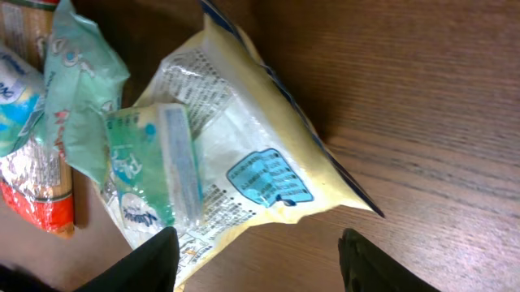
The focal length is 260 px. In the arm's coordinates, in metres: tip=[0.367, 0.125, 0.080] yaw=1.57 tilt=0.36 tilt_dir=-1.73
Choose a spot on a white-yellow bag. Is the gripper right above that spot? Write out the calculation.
White-yellow bag: at (275, 179)
Spot straight below the gripper: (288, 184)
Error right in the picture: about -0.008 m
Error up in the picture: about 0.000 m
Picture right, in the arm's axes = (cos(yaw), sin(yaw)) = (cos(1.57), sin(1.57)) = (0.001, 1.000)
Picture up, in the arm's axes = (-sin(yaw), cos(yaw)) = (-1.000, 0.001)
Move = error right * picture right + error up * picture up = -0.008 * (0.001, 1.000) + 0.000 * (-1.000, 0.001) = (0.000, -0.008) m
New position = tip + move = (0.367, 0.125) + (0.000, -0.008) = (0.367, 0.117) m
Length of the move = sqrt(0.000^2 + (-0.008)^2) = 0.008 m
Lined up (within 0.02 m)? 0.008 < 0.02, so yes
